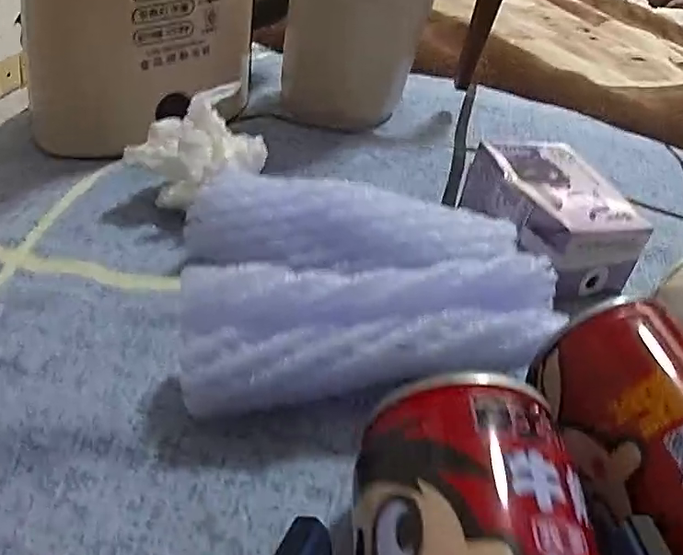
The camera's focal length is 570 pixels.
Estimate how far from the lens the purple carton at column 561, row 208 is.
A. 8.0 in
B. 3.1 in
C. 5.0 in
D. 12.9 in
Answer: A
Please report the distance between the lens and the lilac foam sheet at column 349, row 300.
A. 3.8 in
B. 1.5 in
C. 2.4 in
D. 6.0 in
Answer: D
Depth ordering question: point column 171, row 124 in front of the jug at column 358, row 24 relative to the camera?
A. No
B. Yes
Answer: B
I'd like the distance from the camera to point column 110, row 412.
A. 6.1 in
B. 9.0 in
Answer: A
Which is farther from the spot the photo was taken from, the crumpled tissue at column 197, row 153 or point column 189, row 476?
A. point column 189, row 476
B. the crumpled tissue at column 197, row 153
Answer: B
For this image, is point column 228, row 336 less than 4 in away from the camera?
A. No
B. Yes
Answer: A
